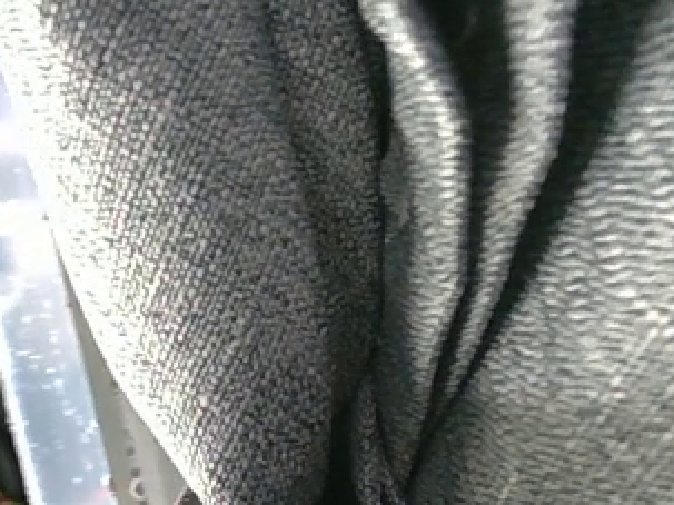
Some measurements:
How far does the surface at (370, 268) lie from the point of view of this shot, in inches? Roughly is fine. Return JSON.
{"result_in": 4}
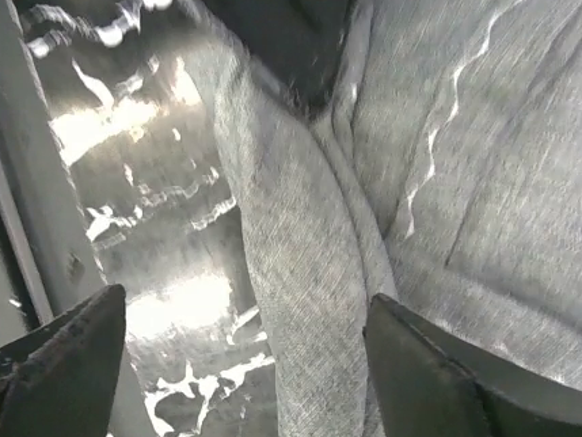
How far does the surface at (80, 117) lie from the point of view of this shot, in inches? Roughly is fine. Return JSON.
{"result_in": 9}
